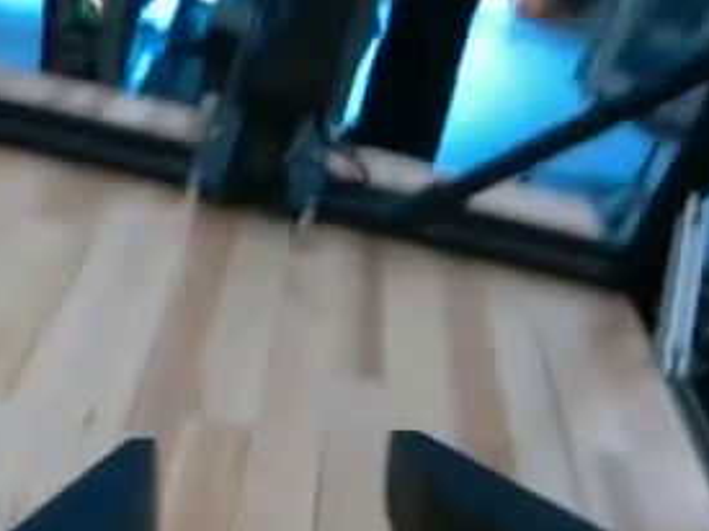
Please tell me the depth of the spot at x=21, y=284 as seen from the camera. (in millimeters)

612 millimeters

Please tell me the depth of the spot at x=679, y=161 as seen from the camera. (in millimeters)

801 millimeters

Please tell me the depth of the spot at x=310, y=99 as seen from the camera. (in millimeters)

768 millimeters

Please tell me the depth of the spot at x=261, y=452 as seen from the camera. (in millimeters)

530 millimeters

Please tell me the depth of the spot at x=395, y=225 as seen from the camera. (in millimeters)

854 millimeters

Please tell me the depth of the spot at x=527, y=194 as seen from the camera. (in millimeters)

1001 millimeters

